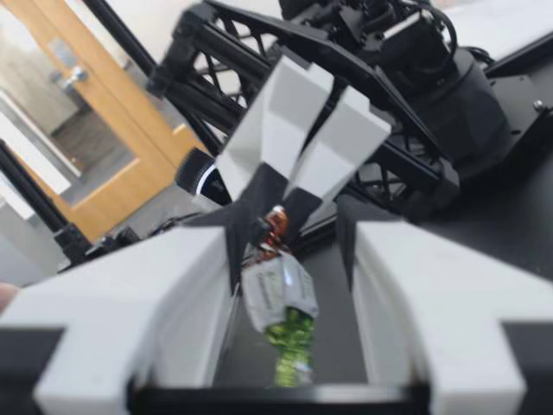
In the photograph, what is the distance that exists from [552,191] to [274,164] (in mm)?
407

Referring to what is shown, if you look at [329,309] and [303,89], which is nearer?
[303,89]

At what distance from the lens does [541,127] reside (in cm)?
59.0

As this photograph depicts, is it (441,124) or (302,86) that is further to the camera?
(441,124)

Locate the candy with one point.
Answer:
(278, 290)

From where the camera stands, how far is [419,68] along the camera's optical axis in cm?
61.3

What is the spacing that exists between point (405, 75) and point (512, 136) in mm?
134

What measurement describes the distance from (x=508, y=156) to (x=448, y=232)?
0.107m

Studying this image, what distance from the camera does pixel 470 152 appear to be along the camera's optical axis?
24.02 inches

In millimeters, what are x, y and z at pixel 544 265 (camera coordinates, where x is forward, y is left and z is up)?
(449, -221, -41)

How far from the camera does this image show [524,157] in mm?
581

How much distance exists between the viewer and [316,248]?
0.693m

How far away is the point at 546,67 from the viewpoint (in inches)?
27.94

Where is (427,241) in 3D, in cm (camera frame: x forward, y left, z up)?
(8.3, -2.3, -0.4)

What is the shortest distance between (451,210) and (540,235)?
11.7cm

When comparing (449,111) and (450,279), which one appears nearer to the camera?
(450,279)

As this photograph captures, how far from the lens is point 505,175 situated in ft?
1.882

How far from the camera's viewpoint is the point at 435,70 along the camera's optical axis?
2.008ft
